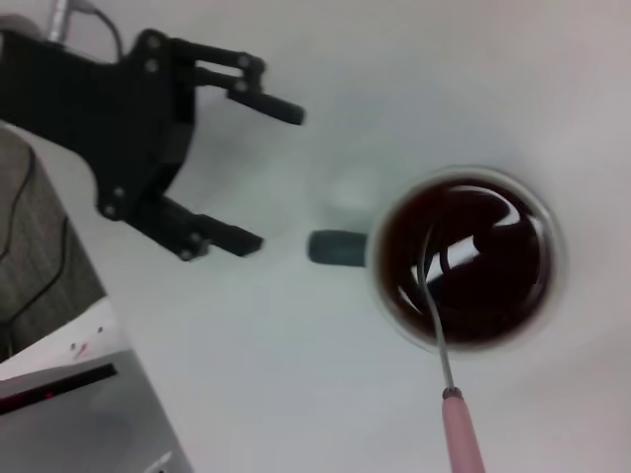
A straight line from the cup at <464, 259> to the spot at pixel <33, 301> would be 135.0 centimetres long.
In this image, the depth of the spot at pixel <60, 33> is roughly 29.8 centimetres.
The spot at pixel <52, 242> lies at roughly 140.2 centimetres from the camera.
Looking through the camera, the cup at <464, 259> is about 30.6 centimetres away.
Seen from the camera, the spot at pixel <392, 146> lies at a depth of 33.8 centimetres.
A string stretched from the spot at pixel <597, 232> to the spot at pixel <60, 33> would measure 29.0 centimetres.
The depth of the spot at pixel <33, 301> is 141.8 centimetres.
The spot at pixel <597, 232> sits 31.2 centimetres from the camera.
